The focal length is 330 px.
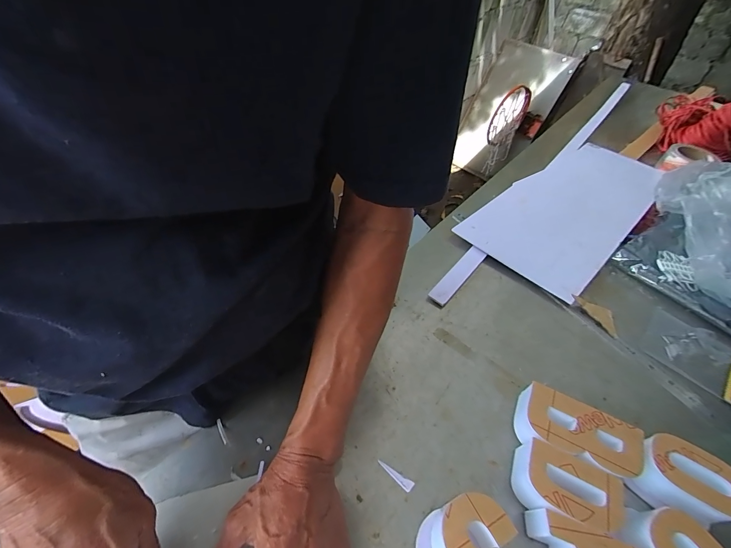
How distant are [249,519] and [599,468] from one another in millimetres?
323

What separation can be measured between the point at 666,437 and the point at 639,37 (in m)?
1.861

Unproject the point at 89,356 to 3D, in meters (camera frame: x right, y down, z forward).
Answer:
(-0.177, 0.053, 0.211)

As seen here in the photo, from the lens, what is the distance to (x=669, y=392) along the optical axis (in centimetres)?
42.7

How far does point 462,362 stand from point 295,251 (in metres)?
0.275

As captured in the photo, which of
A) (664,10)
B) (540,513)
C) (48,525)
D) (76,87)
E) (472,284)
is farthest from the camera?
(664,10)

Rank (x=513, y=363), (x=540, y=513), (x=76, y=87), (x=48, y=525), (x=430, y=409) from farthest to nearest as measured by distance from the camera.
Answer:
(x=513, y=363)
(x=430, y=409)
(x=540, y=513)
(x=48, y=525)
(x=76, y=87)

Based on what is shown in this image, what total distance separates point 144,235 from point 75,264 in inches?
1.59

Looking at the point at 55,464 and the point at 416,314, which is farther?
the point at 416,314

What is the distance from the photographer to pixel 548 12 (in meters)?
2.003

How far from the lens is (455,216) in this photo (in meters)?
0.624

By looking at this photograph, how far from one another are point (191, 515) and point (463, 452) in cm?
27.5

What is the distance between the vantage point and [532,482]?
302mm

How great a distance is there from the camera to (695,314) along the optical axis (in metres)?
0.506

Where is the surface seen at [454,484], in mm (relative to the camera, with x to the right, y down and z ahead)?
(91, 215, 335)

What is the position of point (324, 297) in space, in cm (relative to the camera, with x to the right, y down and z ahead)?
(-3.9, 2.3, 31.1)

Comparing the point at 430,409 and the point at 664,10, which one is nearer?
the point at 430,409

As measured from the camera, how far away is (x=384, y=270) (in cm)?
29.8

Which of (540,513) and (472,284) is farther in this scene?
(472,284)

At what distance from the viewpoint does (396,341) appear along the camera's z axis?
1.443 ft

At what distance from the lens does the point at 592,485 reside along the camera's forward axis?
0.306 meters

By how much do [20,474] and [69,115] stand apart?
0.224 m

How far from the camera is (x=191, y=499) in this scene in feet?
1.035
